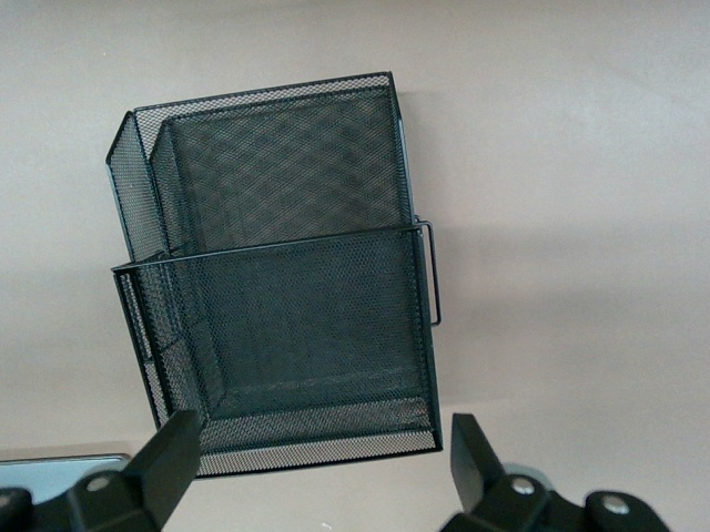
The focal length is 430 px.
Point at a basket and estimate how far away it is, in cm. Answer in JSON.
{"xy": [272, 285], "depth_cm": 48.9}
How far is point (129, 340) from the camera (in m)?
0.515
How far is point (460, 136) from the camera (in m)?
0.462
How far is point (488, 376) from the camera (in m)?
0.517
